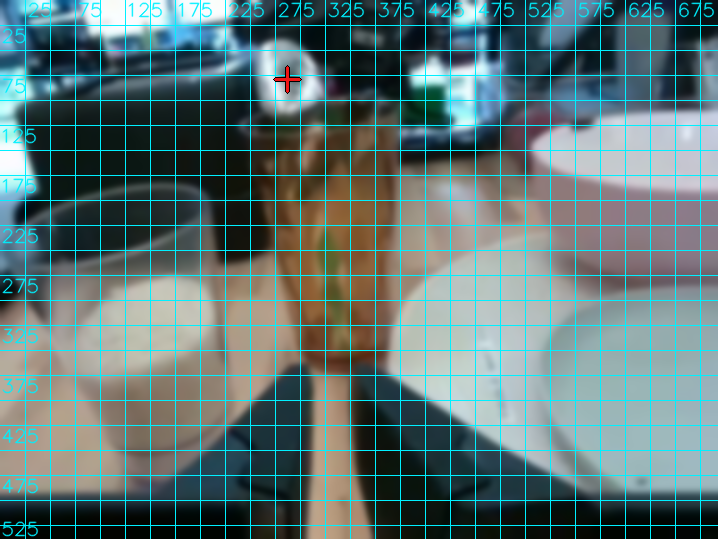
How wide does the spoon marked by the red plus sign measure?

41 mm

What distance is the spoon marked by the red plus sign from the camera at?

325 mm

